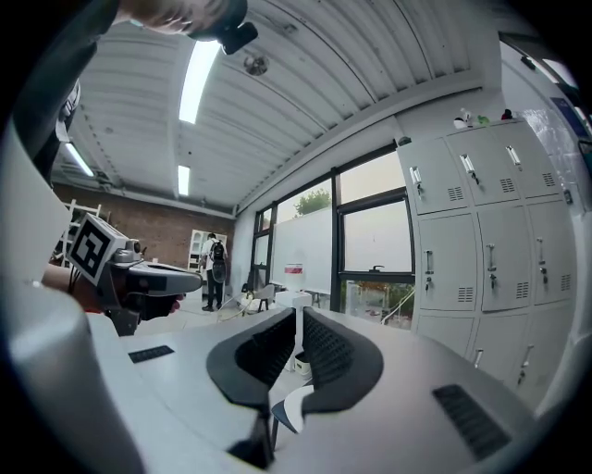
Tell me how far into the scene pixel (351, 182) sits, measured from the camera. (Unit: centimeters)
Somewhere near 183.7 centimeters.
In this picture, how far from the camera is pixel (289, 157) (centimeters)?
224.1 centimeters.
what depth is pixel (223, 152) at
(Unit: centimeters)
It's 202.7 centimeters away.
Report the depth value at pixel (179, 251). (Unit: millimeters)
Close to 3251 millimeters.
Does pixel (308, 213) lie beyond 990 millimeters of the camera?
Yep
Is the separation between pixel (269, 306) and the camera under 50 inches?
Nope
